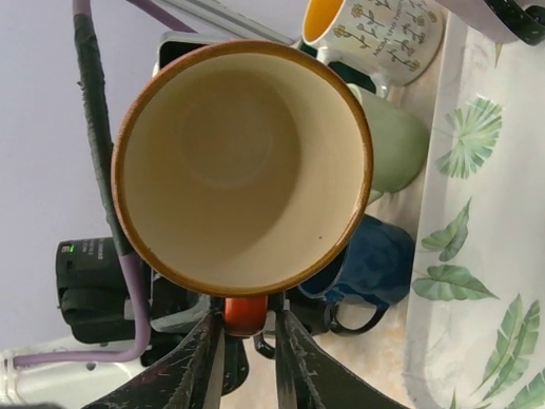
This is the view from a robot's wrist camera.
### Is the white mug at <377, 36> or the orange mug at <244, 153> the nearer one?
The orange mug

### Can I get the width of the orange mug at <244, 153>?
0.071 metres

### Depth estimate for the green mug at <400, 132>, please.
0.427 metres

